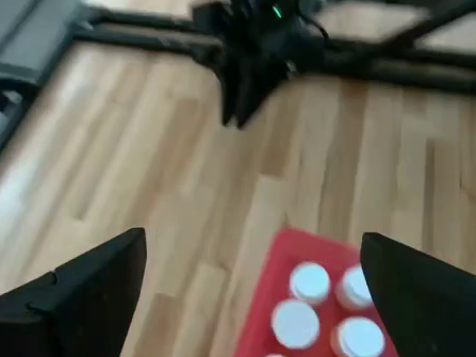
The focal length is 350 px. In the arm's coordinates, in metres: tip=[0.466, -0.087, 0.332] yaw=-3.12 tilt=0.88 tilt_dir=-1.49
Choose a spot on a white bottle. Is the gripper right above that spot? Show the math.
White bottle: at (309, 277)
Spot straight below the gripper: (258, 351)
Gap right in the image ≈ 0.055 m
Gap up in the image ≈ 0.064 m
Image right, in the arm's axes = (cos(yaw), sin(yaw)) = (cos(-3.12), sin(-3.12)) = (-1.000, -0.022)
Image up, in the arm's axes = (-sin(yaw), cos(yaw)) = (0.022, -1.000)
Move = gap right × image right + gap up × image up = 0.055 × (-1.000, -0.022) + 0.064 × (0.022, -1.000) = (-0.054, -0.065) m
Target = tip + move = (0.466, -0.087) + (-0.054, -0.065) = (0.412, -0.152) m
Length of the move = √((-0.054)² + (-0.065)²) = 0.085 m
Lined up (within 0.02 m)? 0.085 ≥ 0.02, so no
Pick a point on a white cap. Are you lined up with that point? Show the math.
White cap: at (295, 323)
Spot straight below the gripper: (258, 351)
Gap right in the image ≈ 0.037 m
Gap up in the image ≈ 0.019 m
Image right, in the arm's axes = (cos(yaw), sin(yaw)) = (cos(-3.12), sin(-3.12)) = (-1.000, -0.022)
Image up, in the arm's axes = (-sin(yaw), cos(yaw)) = (0.022, -1.000)
Move = gap right × image right + gap up × image up = 0.037 × (-1.000, -0.022) + 0.019 × (0.022, -1.000) = (-0.037, -0.020) m
Target = tip + move = (0.466, -0.087) + (-0.037, -0.020) = (0.429, -0.107) m
Length of the move = √((-0.037)² + (-0.020)²) = 0.042 m
Lined up (within 0.02 m)? 0.042 ≥ 0.02, so no
